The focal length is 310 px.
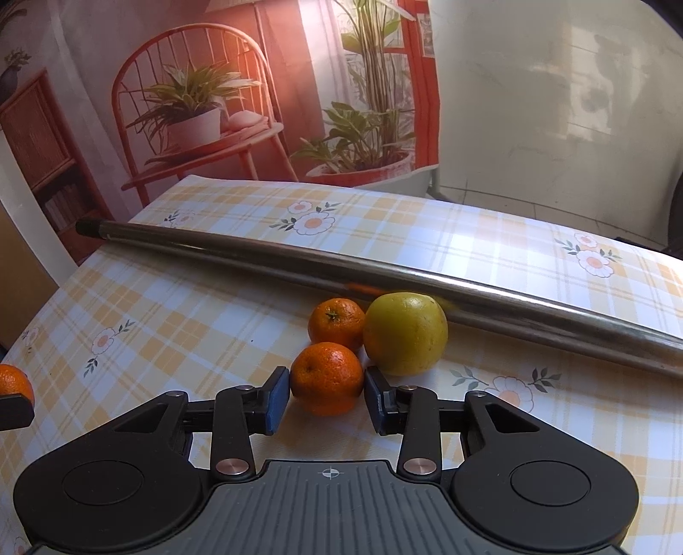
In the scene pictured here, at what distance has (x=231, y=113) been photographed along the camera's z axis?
67.8cm

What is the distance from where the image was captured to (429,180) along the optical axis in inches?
40.49

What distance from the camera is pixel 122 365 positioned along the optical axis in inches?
8.56

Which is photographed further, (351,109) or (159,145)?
(351,109)

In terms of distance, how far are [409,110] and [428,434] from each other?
969 mm

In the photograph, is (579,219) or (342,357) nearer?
(342,357)

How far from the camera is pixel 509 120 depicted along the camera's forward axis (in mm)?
870

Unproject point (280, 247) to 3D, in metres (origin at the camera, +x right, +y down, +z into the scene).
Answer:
(-0.034, -0.038, 0.235)

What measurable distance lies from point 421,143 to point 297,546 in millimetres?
1050

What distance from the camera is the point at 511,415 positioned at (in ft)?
0.239

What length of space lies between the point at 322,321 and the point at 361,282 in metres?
0.040

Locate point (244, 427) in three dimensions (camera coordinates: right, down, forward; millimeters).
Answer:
(-21, 32, 74)

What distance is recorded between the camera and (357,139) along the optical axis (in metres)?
0.835

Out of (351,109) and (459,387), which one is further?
(351,109)

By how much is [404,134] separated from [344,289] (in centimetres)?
84.0

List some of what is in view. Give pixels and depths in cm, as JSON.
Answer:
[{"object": "worktop", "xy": [171, 325], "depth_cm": 23.9}, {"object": "long metal pole", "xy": [299, 261], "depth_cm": 22.6}, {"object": "bigger yellow-green fruit", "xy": [404, 333], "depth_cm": 15.0}]

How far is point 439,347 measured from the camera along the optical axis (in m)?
0.153

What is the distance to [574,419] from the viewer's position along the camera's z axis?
0.425ft
